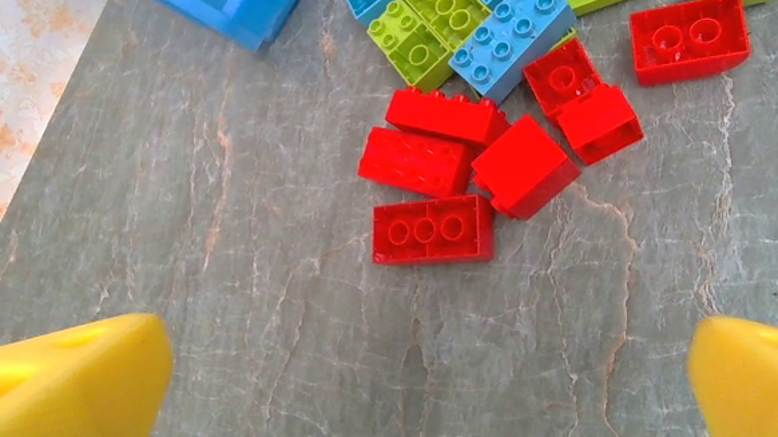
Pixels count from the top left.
Q: If this photo were rotated a quarter turn clockwise, would the light blue studded brick @ (530, 22) end up above or below the red lego @ (693, 39)?
[A] above
[B] below
A: A
Q: If one sentence says the red lego @ (693, 39) is not left of centre and another says the red lego @ (693, 39) is not right of centre, which sentence is correct, the first or the second?
[A] the first
[B] the second
A: A
Q: If only the light blue studded brick @ (530, 22) can be moved, which way, right or left, should it go in the camera image to line up with the gripper?
[A] right
[B] left
A: B
